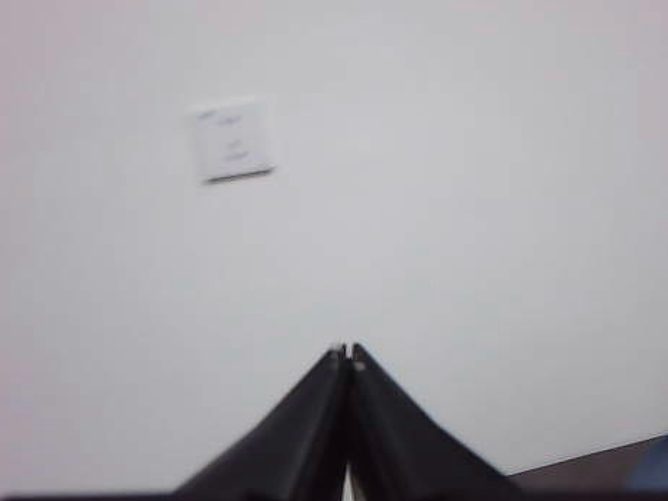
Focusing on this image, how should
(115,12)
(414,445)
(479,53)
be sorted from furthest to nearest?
1. (479,53)
2. (115,12)
3. (414,445)

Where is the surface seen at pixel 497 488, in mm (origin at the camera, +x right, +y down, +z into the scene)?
(19, 27, 77)

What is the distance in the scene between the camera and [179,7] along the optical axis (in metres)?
0.814

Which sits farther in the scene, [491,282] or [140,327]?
[491,282]

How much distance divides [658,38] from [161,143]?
0.682 metres

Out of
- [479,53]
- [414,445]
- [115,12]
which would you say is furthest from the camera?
[479,53]

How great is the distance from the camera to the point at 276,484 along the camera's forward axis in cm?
8.1

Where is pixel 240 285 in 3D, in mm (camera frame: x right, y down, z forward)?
(-117, 44, 829)

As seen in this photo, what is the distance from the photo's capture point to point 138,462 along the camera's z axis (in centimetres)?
81.1

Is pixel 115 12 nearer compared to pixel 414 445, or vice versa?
pixel 414 445

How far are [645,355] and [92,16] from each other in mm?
826

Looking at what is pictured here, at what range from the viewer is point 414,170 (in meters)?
0.858

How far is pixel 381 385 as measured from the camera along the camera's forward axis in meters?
0.110

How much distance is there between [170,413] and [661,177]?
0.718 m

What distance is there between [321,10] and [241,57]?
12.0 cm

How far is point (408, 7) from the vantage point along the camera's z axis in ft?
2.808

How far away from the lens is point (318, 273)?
0.843m

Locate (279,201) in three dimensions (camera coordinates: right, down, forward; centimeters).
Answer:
(-6.9, -6.3, 83.5)

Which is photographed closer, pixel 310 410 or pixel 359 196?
pixel 310 410

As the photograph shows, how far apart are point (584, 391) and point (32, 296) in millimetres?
702

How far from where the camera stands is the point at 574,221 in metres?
0.885

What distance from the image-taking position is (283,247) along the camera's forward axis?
83.7 cm

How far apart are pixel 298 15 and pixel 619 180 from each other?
1.584ft
